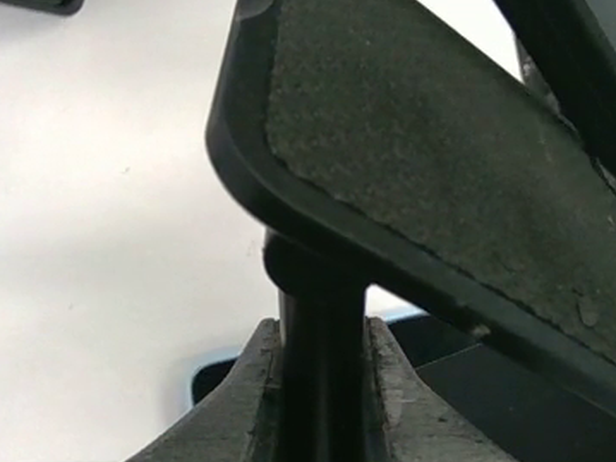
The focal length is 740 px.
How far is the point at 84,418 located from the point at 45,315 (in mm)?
51

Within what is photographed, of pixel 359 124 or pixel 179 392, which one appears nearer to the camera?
pixel 359 124

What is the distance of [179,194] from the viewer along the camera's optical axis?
0.360m

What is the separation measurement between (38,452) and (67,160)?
13.6 cm

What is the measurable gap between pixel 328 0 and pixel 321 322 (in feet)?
0.137

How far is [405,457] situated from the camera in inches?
3.14

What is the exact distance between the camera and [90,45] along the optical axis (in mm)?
381

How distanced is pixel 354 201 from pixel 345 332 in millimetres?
37

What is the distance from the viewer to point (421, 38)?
0.348 ft

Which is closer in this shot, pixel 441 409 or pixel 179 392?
pixel 441 409

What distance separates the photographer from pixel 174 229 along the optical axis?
355mm

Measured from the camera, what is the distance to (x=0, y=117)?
371mm

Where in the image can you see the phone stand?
[455, 172]

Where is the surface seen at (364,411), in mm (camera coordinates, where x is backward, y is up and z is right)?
(-105, -26, 8)

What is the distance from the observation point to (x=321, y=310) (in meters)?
0.100

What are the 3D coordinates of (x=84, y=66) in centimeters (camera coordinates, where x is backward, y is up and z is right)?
(-37.8, 8.3, -11.2)

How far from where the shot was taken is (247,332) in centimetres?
34.2

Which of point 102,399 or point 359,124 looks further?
point 102,399
